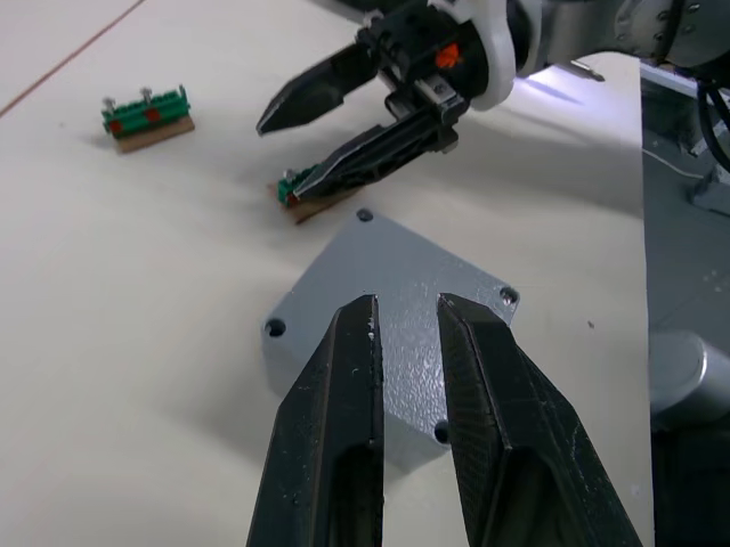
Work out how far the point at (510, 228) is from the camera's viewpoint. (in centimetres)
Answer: 26.8 cm.
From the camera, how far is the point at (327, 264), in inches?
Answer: 7.0 in.
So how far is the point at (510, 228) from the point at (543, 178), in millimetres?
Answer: 58 mm.
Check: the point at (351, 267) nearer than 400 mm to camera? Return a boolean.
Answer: True
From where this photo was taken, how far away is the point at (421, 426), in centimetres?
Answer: 14.7 cm.
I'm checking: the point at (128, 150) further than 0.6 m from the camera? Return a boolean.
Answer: False
